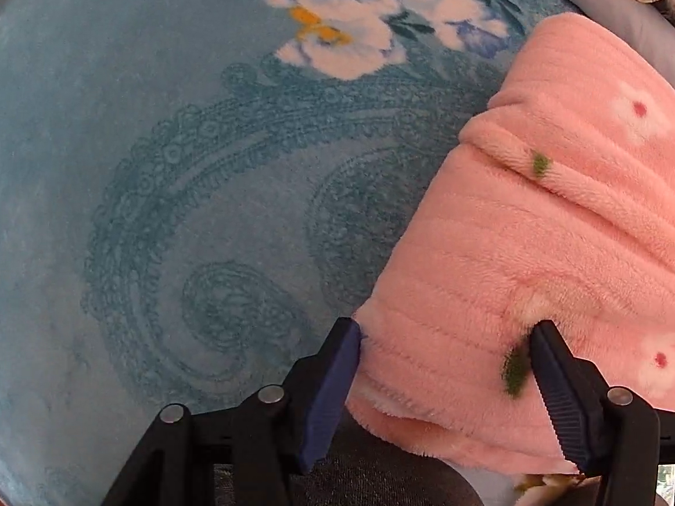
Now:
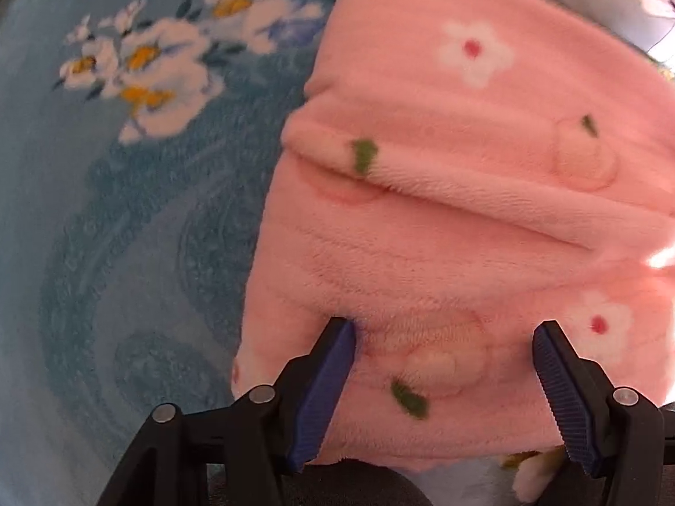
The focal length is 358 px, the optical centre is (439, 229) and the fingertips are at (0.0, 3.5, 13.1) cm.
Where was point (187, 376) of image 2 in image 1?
[277, 324]
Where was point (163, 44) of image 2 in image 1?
out of view
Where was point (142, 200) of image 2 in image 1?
[286, 128]
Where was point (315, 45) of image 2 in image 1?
[498, 61]
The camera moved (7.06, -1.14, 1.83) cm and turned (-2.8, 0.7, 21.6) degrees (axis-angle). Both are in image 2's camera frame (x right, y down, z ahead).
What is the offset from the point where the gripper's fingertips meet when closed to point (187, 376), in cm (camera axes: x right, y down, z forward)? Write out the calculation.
In image 1: (277, 324)
Lens distortion: too large to triangulate
Depth ≈ 14.0 cm
Right of the camera ≈ -13.0 cm
Down from the camera ≈ 7.6 cm
Offset = (right, down, depth) - fingertips = (-13.0, 7.6, 14.0) - (0.0, 3.5, 13.1) = (-13.0, 4.1, 0.9) cm
Would the fingertips close on that exact spot? no
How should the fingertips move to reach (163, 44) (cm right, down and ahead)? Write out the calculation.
In image 1: out of view, so can't triangulate
Depth ≈ 16.8 cm
Right of the camera ≈ -19.3 cm
Down from the camera ≈ -12.9 cm
Offset = (right, down, depth) - fingertips = (-19.3, -12.9, 16.8) - (0.0, 3.5, 13.1) = (-19.3, -16.4, 3.7) cm
Would the fingertips close on that exact spot? no
